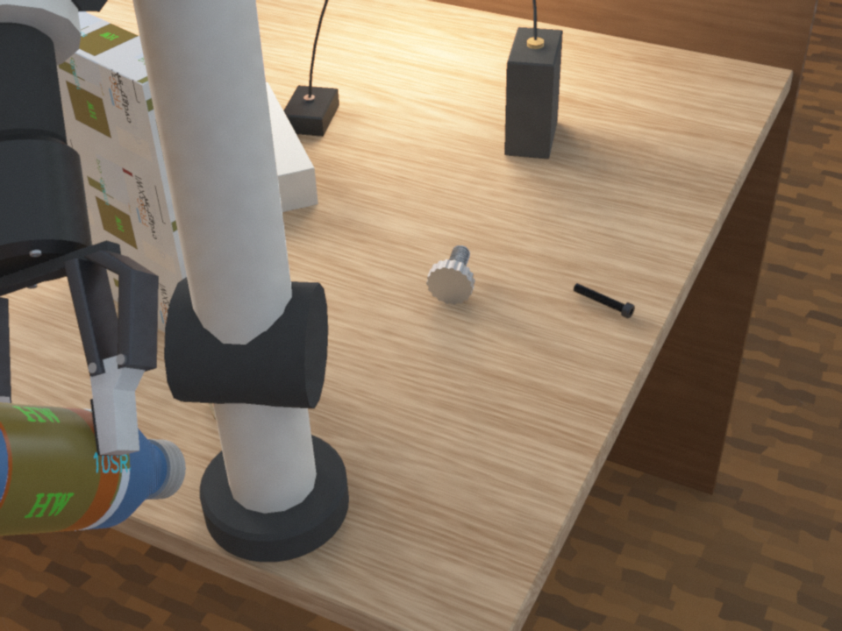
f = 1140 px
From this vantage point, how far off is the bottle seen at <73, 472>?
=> about 18.7 in
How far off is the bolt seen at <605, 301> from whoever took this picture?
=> about 45.3 in
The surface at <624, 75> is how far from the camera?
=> about 59.9 in
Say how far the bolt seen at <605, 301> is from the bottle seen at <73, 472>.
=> about 29.8 in
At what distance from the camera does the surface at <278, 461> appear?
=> about 34.9 in
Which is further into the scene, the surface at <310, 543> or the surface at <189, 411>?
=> the surface at <189, 411>
